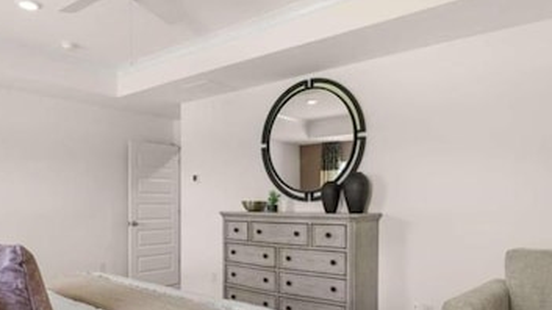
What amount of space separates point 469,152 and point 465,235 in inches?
23.6

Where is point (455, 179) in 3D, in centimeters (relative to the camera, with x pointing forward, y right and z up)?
(335, 132, -19)

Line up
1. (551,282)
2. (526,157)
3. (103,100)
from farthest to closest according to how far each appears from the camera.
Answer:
(103,100) → (526,157) → (551,282)

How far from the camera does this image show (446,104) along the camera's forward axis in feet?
11.3

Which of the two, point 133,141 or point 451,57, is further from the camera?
point 133,141

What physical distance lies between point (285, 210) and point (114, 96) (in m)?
2.30

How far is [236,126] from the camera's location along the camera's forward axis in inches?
186

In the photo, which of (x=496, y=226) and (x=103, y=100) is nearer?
(x=496, y=226)

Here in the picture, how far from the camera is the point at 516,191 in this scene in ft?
10.2

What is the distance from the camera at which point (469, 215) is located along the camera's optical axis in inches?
128

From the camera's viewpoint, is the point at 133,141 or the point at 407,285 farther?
the point at 133,141

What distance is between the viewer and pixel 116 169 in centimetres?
559

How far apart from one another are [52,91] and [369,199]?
341 centimetres

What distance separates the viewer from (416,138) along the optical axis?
11.7 feet

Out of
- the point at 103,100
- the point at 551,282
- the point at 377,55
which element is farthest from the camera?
the point at 103,100

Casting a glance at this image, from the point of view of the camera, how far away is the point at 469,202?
327 cm

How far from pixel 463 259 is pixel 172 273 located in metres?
4.04

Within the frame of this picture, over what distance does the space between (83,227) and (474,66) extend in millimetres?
4348

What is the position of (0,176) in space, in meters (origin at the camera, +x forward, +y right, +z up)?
(4.52, -2.79, -0.22)

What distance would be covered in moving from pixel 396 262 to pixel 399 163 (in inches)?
30.8

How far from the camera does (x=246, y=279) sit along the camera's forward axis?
12.7 feet

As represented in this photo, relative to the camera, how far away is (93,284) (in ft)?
8.50

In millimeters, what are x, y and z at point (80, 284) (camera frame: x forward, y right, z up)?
(2601, -1167, -772)
